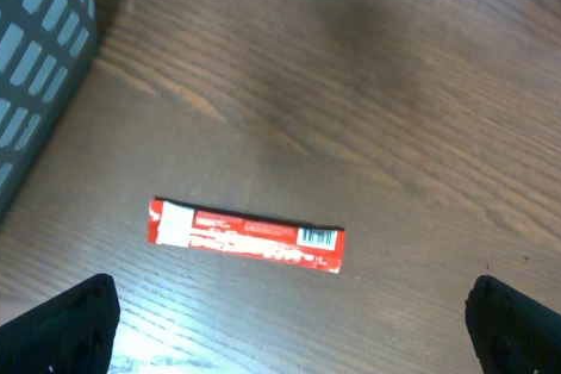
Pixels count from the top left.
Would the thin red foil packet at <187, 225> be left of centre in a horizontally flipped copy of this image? no
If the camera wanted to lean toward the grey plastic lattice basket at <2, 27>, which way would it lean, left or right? left
